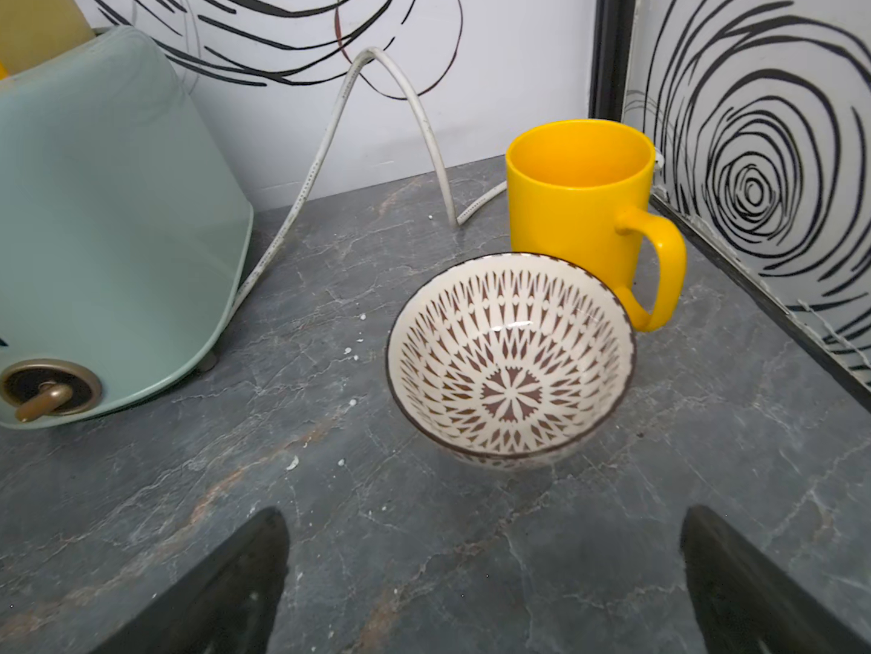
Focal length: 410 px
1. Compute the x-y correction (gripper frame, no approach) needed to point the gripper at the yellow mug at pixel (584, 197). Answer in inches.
The sideways and vertical offset from the gripper's axis to the yellow mug at pixel (584, 197) is 1.8 in to the right and 1.5 in up.
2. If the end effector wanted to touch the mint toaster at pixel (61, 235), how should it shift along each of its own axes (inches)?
The hand-frame displacement from the fingertips to the mint toaster at pixel (61, 235) is 7.9 in to the left, 1.0 in up and 4.6 in forward.
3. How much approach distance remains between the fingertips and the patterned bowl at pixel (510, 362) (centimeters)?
Approximately 13.0 cm.
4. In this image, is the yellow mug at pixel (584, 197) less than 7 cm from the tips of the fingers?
nope
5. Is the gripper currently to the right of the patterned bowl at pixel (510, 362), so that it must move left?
nope
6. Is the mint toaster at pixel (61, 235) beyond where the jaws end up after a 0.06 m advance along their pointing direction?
yep
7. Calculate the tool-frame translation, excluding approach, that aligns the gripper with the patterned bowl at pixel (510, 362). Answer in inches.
Shift 0.5 in to the right and 1.9 in down.
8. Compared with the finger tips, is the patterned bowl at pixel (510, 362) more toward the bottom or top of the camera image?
The patterned bowl at pixel (510, 362) is closer to the top edge than the finger tips.
